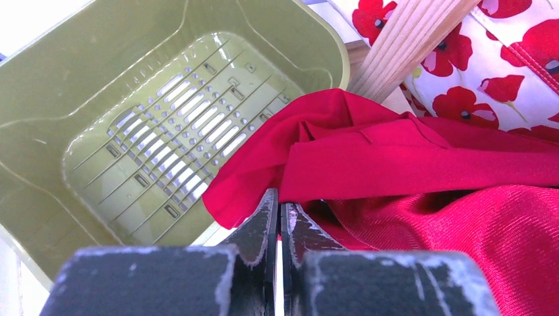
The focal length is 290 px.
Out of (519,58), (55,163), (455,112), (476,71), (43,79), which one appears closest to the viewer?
(519,58)

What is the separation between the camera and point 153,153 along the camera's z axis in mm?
424

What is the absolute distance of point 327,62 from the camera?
13.82 inches

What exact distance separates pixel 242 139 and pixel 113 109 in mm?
203

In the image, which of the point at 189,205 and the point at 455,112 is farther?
the point at 189,205

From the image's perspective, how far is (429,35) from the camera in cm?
21.5

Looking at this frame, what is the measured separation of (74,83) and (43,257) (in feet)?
0.711

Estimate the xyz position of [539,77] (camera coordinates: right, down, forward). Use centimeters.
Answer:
(17.5, -5.6, 19.4)

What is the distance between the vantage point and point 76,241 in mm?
323

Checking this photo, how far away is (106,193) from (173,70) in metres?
0.212

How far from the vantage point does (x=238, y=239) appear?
0.083 m

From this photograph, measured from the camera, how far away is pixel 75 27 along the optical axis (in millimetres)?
315

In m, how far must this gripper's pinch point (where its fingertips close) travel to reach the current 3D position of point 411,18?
0.184

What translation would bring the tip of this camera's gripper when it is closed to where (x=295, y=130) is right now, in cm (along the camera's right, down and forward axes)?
(1.0, -3.8, 4.3)

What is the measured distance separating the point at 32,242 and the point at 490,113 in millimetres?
437

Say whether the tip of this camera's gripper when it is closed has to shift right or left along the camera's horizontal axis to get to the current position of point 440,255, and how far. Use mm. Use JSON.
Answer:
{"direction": "right", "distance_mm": 20}

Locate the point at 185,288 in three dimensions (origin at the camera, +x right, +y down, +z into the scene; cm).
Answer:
(-1.1, 1.4, 3.1)

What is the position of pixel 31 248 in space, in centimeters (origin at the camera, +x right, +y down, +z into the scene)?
(-23.4, 8.3, 26.1)

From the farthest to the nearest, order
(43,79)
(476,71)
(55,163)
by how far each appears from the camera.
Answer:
(55,163) > (43,79) > (476,71)

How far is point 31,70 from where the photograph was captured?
0.310 m

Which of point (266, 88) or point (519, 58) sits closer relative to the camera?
point (519, 58)

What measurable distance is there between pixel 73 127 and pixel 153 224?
18.0cm

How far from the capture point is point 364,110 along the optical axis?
20.1 cm

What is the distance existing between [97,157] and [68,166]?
0.040 m

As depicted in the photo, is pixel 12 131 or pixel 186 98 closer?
pixel 12 131

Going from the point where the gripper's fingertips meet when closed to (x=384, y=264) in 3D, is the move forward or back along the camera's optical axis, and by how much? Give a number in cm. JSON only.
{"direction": "back", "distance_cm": 11.7}

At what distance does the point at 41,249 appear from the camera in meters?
0.271
